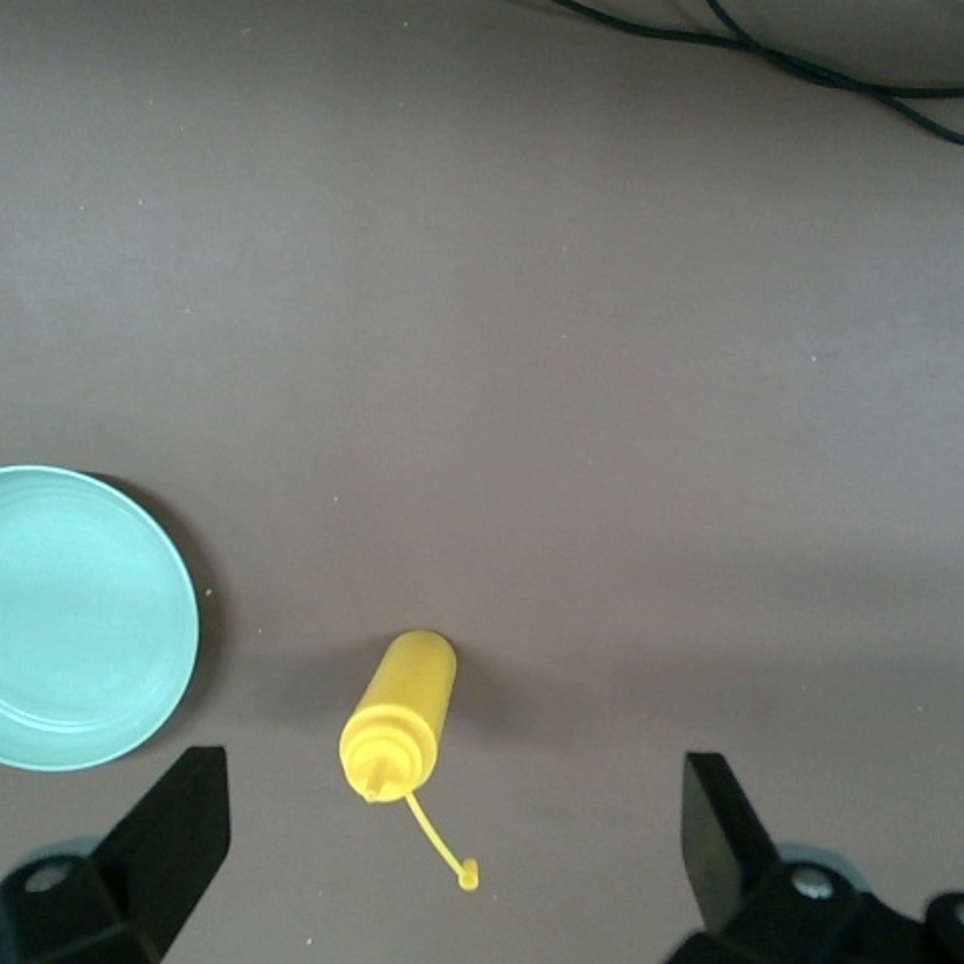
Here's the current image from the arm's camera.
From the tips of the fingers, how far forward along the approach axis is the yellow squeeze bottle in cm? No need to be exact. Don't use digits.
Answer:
nineteen centimetres
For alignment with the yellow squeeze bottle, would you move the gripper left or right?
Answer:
left
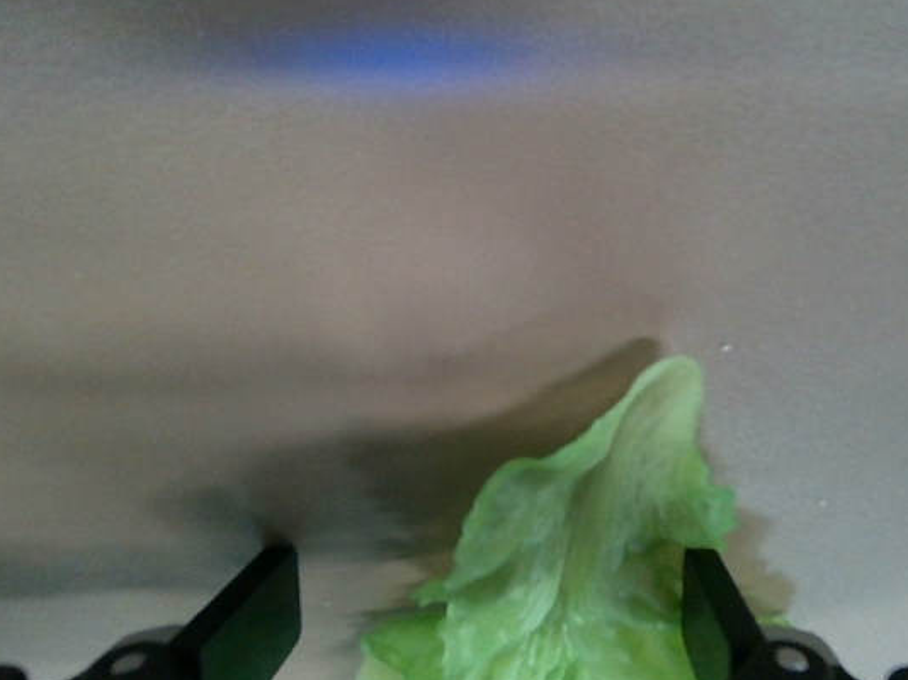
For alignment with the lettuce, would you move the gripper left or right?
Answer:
right
